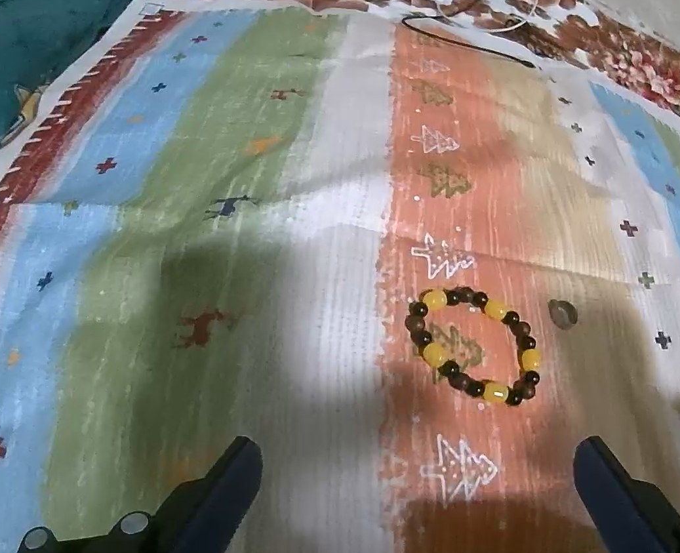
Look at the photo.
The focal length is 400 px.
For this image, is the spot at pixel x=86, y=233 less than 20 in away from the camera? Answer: Yes
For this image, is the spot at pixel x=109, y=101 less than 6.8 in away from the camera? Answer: No
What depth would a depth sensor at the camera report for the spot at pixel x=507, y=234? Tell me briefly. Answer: About 11.2 in from the camera.
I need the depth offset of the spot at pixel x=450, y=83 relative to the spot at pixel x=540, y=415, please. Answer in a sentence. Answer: The gap is 7.4 in.
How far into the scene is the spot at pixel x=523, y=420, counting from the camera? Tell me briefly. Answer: 7.9 in, roughly.
